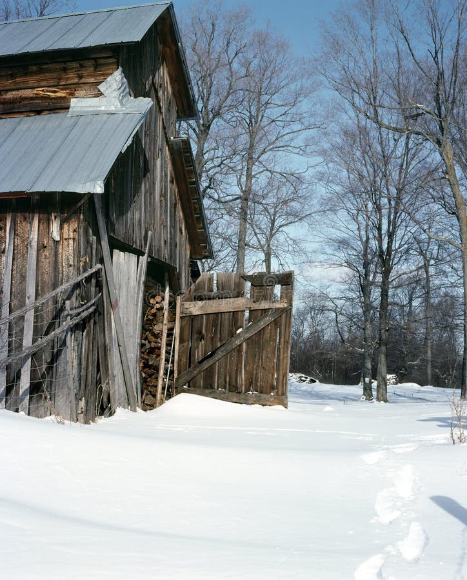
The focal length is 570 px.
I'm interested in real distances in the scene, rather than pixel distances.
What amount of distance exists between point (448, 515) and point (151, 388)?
7291 millimetres

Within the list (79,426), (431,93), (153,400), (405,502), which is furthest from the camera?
(431,93)

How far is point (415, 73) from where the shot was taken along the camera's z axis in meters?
17.7

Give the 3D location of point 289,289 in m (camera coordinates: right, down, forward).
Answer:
(0.95, -0.02, 9.75)

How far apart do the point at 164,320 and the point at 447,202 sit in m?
11.3

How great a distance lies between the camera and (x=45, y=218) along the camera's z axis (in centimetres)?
713

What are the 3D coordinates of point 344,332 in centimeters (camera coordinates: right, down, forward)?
(921, 355, 4744)

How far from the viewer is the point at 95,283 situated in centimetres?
755

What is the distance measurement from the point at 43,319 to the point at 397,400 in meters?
16.7

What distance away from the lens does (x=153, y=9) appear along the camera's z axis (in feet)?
30.8

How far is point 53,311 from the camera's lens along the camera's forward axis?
22.7ft

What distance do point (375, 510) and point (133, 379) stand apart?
5.33 metres

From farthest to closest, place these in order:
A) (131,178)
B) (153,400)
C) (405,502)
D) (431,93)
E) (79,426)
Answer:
(431,93) > (153,400) > (131,178) > (79,426) > (405,502)

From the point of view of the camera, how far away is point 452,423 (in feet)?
25.9

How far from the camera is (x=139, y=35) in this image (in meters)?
7.99

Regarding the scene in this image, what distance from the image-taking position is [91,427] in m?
6.41

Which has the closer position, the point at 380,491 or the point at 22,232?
the point at 380,491

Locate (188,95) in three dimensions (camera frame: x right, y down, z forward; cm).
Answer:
(-92, -395, 1159)

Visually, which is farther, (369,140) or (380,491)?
(369,140)

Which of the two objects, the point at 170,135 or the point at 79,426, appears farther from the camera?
the point at 170,135

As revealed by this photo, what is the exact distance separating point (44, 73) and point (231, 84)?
15.0 m

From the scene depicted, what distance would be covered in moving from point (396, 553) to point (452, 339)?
1627 inches

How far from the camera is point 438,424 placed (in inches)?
316
